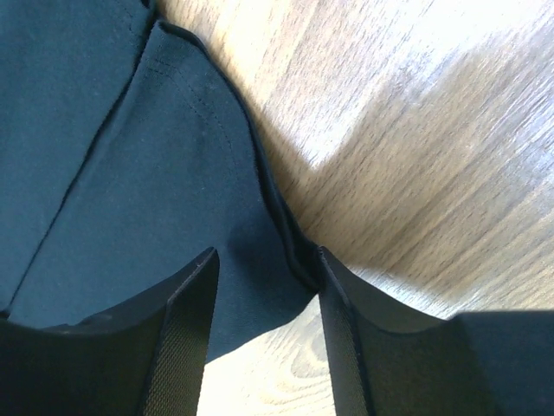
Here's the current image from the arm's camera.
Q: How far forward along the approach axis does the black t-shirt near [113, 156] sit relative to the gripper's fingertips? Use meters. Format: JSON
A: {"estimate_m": 0.069}
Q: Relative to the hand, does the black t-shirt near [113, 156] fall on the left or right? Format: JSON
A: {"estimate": "left"}
